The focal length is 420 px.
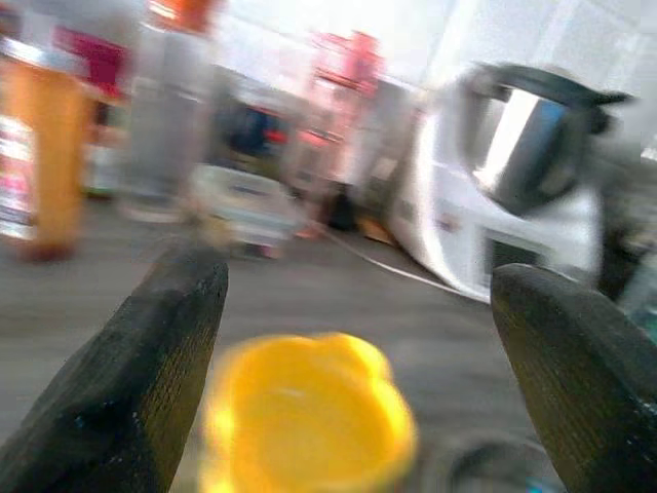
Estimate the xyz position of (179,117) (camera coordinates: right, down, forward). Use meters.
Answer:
(-0.149, -0.126, 0.406)

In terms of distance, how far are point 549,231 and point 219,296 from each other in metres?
0.61

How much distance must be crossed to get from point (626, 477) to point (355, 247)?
0.53m

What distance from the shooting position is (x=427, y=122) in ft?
1.85

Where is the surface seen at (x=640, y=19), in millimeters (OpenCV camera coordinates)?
(603, -443, 805)

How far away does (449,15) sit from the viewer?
0.71m

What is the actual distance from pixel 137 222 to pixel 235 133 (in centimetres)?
20.5

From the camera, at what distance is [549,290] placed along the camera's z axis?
0.08 meters

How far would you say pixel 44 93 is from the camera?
10.78 inches

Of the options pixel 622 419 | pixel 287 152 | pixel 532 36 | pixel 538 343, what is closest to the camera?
pixel 622 419

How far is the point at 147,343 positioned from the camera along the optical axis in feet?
0.20

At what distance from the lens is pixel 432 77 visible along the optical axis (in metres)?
0.74

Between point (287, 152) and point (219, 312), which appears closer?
point (219, 312)

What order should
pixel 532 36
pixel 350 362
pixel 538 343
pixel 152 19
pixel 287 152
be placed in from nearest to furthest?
pixel 538 343, pixel 350 362, pixel 152 19, pixel 287 152, pixel 532 36

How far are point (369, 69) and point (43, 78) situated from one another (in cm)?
32.9

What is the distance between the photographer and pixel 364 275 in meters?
0.51

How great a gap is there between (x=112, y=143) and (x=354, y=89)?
0.27m

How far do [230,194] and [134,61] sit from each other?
0.15 m

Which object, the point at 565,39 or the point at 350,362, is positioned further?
the point at 565,39

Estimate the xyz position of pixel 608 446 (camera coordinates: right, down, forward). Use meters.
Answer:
(0.043, 0.031, 0.063)

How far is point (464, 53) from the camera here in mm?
742

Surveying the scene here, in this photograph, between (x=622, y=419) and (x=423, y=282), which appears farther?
(x=423, y=282)

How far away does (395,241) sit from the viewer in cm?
62.0
